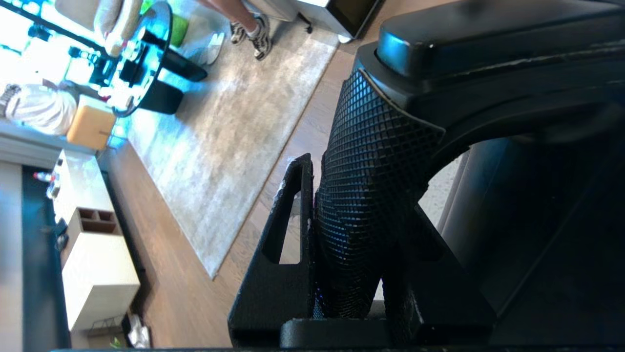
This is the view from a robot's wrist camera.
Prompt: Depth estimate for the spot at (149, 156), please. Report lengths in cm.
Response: ~296.5 cm

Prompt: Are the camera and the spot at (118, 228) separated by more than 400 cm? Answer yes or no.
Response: no

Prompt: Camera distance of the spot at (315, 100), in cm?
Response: ~171.1 cm

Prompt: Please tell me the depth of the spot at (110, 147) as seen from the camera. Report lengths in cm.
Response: ~372.6 cm

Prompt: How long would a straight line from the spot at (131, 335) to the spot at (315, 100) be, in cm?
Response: ~216.7 cm

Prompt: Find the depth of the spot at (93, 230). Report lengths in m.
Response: ~2.601 m

